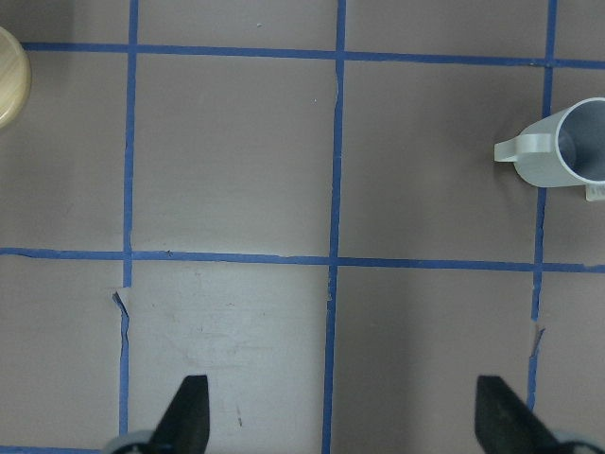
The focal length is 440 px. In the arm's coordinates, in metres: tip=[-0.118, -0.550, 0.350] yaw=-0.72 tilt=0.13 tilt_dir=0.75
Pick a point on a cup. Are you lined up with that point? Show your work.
Cup: pixel (541, 158)
Spot straight below the gripper: (314, 283)
Offset right in the picture: about 0.232 m
Offset up in the picture: about 0.130 m
Picture right, in the arm's axes = (cos(yaw), sin(yaw)) = (cos(-0.72), sin(-0.72)) = (0.752, -0.659)
Picture up, in the arm's axes = (-sin(yaw), cos(yaw)) = (0.659, 0.752)
Move = offset right * picture right + offset up * picture up = 0.232 * (0.752, -0.659) + 0.130 * (0.659, 0.752) = (0.260, -0.055) m
Target = tip + move = (-0.118, -0.550) + (0.260, -0.055) = (0.142, -0.605) m
Length of the move = sqrt(0.260^2 + (-0.055)^2) = 0.266 m
Lined up (within 0.02 m)? 0.266 >= 0.02, so no
